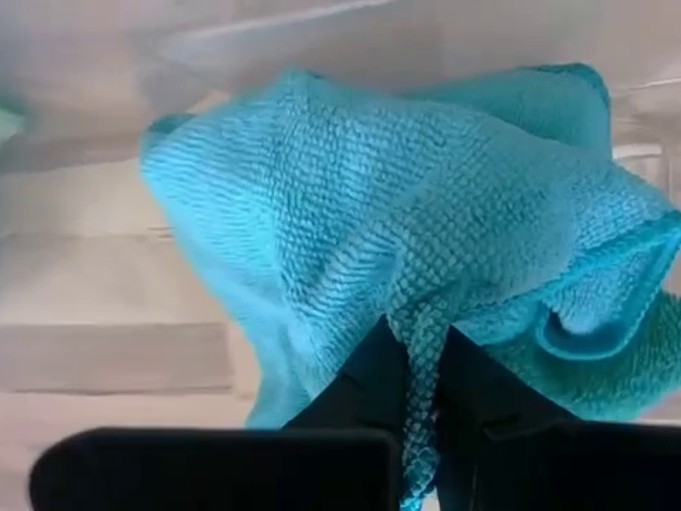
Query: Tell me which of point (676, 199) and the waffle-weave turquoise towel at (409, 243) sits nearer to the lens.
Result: The waffle-weave turquoise towel at (409, 243).
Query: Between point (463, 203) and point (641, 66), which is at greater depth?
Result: Point (641, 66).
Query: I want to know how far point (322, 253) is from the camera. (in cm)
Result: 11.7 centimetres.
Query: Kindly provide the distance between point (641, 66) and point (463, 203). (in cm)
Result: 12.0 centimetres.
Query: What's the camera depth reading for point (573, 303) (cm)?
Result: 11.8 centimetres.
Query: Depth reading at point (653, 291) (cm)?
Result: 11.8 centimetres.
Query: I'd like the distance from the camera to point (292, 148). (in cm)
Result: 12.5 centimetres.
